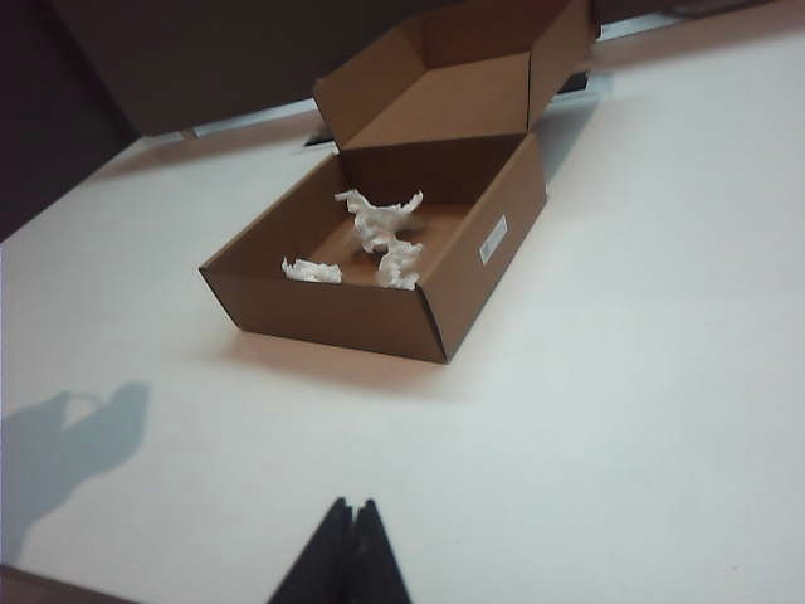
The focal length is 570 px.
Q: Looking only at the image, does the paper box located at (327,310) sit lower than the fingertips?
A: no
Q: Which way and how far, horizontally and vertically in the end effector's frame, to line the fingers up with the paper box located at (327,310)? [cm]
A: left 5.1 centimetres and down 12.4 centimetres
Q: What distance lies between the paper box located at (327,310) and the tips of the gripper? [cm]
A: 29.1 centimetres
